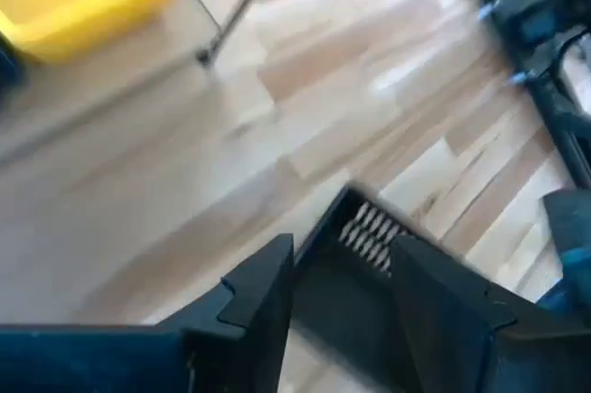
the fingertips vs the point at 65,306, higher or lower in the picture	higher
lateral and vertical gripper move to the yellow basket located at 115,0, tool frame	left 11 centimetres and up 8 centimetres
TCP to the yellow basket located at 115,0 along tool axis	12 centimetres
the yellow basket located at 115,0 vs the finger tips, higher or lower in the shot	higher
